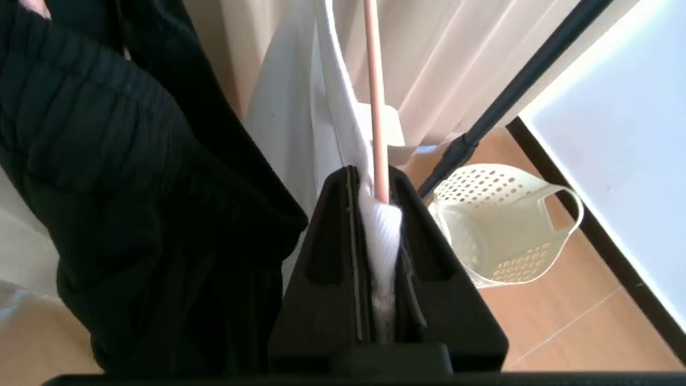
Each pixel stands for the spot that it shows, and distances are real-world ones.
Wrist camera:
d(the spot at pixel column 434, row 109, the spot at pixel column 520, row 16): 11.0 inches.
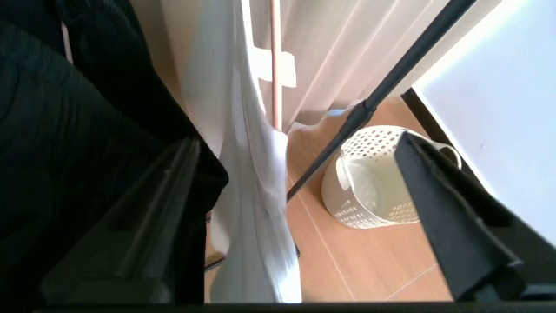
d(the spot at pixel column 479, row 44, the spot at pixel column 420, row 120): 17.7 inches.
